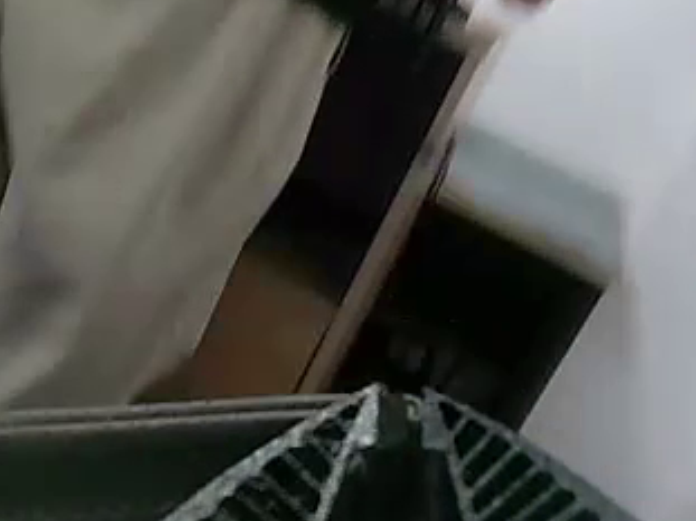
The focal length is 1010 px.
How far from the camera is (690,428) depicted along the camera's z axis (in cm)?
126.2

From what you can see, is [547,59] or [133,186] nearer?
[133,186]

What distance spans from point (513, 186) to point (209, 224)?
55.8 cm

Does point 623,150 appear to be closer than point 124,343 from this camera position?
No

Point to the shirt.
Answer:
(27, 486)

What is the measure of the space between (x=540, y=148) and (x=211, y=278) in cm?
72.1

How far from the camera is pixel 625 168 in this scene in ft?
4.198

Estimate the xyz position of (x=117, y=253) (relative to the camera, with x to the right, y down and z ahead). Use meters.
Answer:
(-0.146, -0.005, 0.670)

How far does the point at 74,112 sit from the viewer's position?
62.1 cm

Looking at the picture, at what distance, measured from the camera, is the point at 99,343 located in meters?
0.709

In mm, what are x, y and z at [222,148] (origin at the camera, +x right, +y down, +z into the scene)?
(-80, -72, 665)

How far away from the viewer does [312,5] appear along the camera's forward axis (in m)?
0.640

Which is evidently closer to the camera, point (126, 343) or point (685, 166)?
point (126, 343)

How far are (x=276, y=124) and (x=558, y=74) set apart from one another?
731 mm

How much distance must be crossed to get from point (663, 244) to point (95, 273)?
809 millimetres

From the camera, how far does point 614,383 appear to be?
131.5 cm

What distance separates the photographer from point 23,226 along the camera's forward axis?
66.6 cm

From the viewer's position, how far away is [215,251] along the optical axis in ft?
2.376
